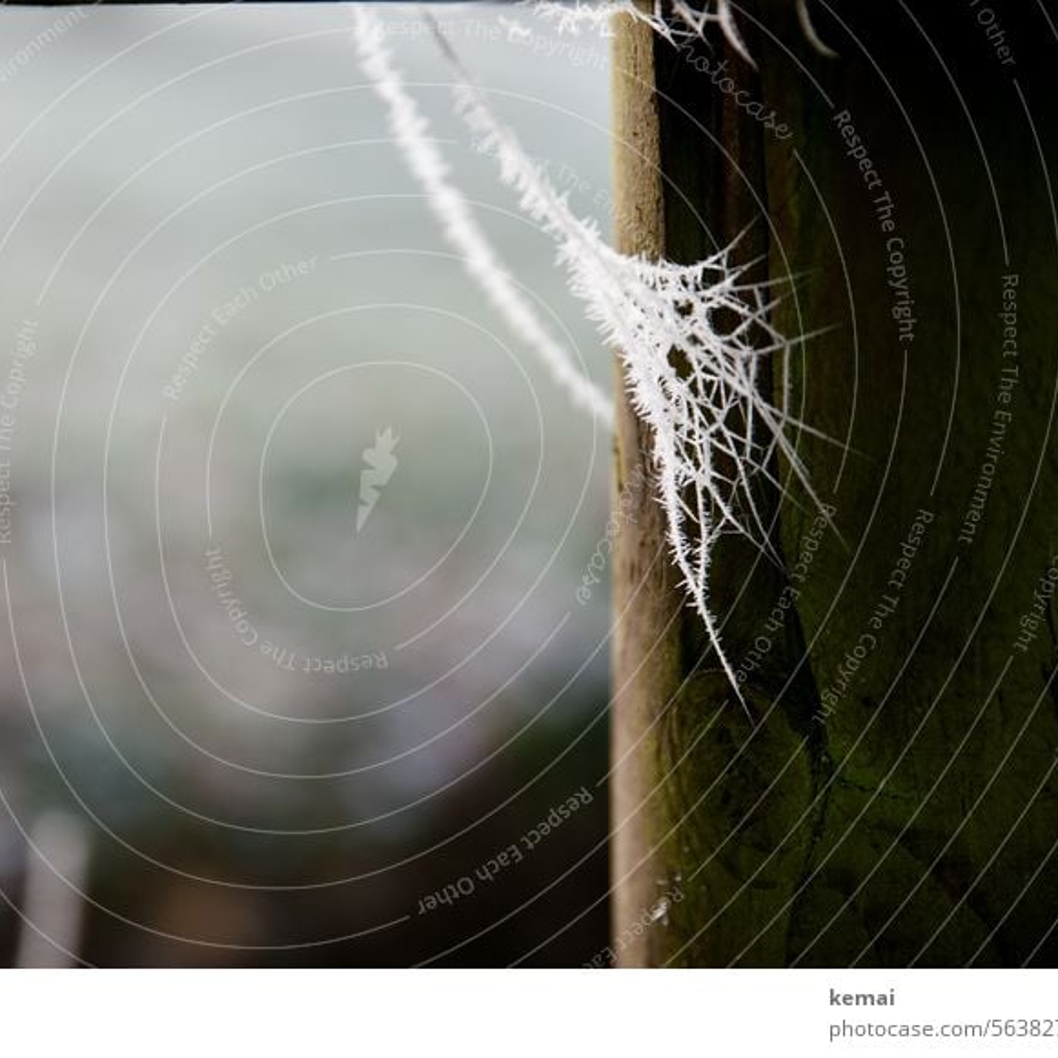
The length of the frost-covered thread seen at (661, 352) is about 10.0 centimetres.
